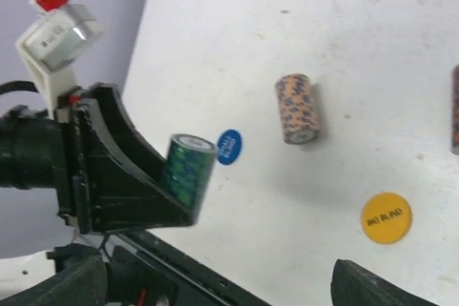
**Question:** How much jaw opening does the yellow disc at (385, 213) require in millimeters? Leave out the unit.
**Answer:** 45

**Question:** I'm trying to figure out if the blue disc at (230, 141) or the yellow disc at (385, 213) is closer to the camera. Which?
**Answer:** yellow disc

